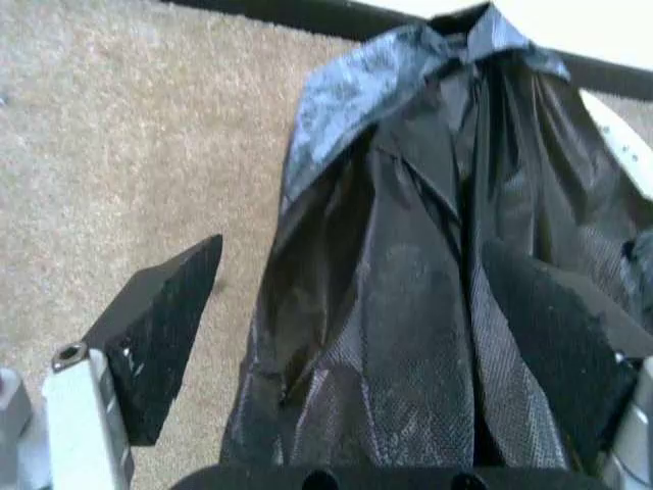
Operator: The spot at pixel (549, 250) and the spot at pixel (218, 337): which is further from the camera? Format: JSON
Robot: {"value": "spot at pixel (218, 337)"}
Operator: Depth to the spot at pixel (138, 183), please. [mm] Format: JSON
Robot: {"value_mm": 396}
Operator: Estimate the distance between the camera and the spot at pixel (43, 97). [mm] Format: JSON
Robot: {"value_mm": 387}
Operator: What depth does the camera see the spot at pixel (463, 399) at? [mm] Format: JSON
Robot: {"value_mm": 143}
